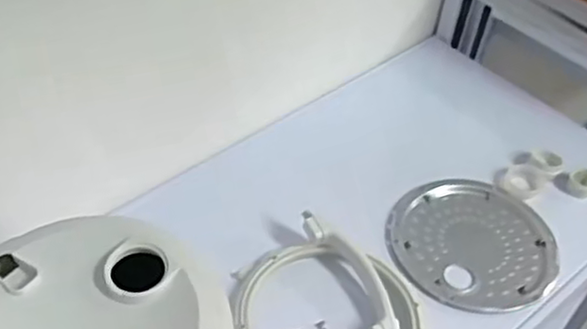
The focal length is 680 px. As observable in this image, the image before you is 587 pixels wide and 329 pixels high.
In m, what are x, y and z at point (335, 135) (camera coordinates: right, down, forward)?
(0.075, -0.052, 1.256)

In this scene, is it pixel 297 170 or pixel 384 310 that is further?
pixel 297 170

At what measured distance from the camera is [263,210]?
129.6 centimetres

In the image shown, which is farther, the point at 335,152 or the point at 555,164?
the point at 335,152

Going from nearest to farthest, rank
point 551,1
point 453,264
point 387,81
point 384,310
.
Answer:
point 384,310 → point 453,264 → point 551,1 → point 387,81

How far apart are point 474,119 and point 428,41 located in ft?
0.48

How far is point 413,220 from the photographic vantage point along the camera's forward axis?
0.82 metres

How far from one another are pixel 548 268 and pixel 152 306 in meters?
0.50

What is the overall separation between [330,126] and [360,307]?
1.850ft

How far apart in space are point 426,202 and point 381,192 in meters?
0.42

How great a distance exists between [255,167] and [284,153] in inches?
2.37

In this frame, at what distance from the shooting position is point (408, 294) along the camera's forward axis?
0.72 metres

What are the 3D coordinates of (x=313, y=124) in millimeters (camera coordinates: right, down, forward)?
(36, -73, 1251)

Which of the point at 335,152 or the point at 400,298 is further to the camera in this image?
the point at 335,152

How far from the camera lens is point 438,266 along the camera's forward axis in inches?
30.30

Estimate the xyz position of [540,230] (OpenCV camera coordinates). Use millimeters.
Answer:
(291, 78, 827)

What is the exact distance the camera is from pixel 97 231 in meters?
0.52

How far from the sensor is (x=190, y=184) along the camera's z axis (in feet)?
4.11

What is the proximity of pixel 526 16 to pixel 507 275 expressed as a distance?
0.49 meters

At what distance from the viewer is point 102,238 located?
0.51 metres

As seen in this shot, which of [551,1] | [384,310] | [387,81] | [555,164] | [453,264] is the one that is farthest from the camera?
[387,81]

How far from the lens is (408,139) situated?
3.945 feet

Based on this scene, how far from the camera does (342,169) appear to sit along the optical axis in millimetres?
1259
